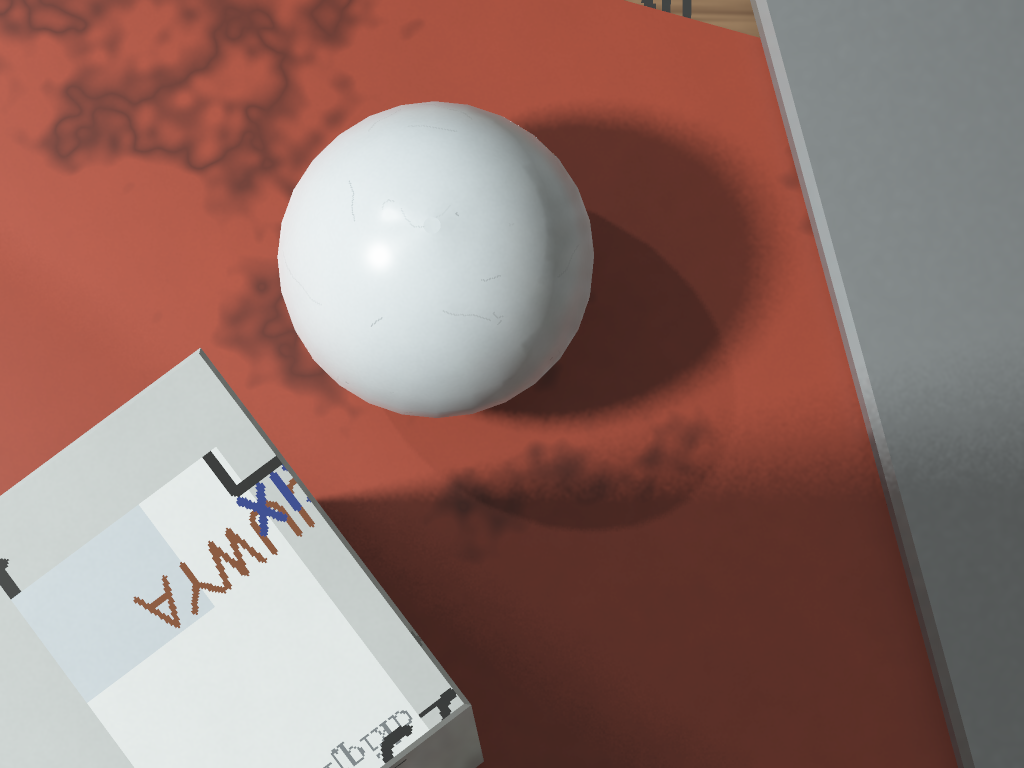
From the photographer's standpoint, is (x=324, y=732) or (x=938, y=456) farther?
(x=938, y=456)

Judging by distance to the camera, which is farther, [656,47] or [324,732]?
[656,47]

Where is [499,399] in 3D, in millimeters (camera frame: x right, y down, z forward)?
(-3, 3, 647)

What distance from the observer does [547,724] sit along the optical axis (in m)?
0.67

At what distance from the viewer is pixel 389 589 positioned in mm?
676

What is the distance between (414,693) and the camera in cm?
48.0

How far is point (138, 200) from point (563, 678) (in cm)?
14.2

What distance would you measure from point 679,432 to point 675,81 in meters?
0.08

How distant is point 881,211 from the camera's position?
2.223ft

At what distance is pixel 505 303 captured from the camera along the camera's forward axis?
62.6 centimetres

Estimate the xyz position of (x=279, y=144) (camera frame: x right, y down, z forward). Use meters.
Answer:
(-0.052, -0.054, 0.693)

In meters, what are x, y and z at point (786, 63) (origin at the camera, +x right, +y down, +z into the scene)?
(0.061, -0.071, 0.683)

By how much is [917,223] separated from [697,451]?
69mm

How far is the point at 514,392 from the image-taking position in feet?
2.12

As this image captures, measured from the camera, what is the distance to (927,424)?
2.197 feet

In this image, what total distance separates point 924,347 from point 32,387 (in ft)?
0.64

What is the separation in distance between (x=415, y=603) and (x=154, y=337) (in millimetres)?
83

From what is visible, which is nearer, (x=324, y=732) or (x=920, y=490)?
(x=324, y=732)

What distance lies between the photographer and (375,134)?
0.64 meters

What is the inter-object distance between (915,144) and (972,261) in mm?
29

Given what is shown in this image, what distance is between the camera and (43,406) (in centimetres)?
68.3
